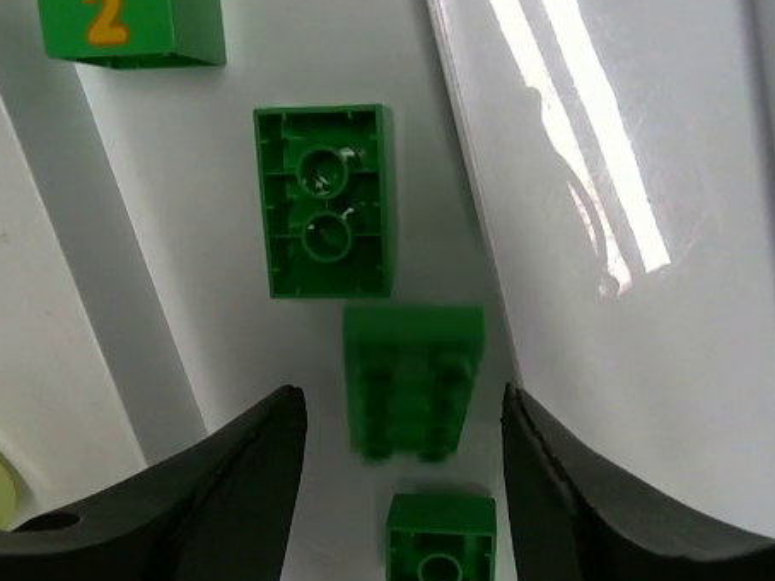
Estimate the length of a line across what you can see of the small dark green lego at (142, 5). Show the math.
Physical size ~ 4.2 cm
Edges: (39, 11), (218, 1)
Apparent size = sqrt((218 - 39)**2 + (11 - 1)**2) = 179 px
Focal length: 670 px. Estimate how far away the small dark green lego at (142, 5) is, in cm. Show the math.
Depth = focal length * physical size / apparent size = 670 * 4.2 / 179 = 15.7 cm
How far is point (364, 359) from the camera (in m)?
0.173
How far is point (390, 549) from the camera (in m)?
0.192
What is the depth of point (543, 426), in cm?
11.9
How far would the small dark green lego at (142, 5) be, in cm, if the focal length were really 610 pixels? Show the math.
Depth = focal length * physical size / apparent size = 610 * 4.2 / 179 = 14.3 cm
